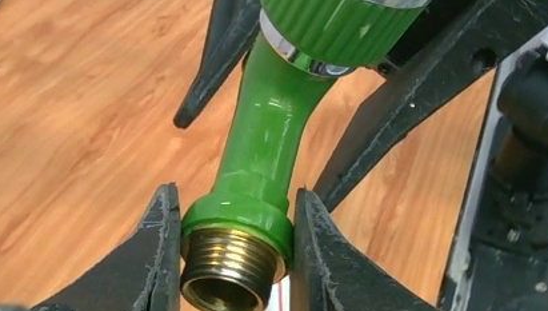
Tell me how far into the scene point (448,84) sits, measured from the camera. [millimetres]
200
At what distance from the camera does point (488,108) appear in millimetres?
701
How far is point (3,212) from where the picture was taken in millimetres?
521
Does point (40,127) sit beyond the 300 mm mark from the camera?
Yes
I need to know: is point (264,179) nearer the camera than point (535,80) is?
Yes
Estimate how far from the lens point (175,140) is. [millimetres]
612
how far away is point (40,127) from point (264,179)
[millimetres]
535
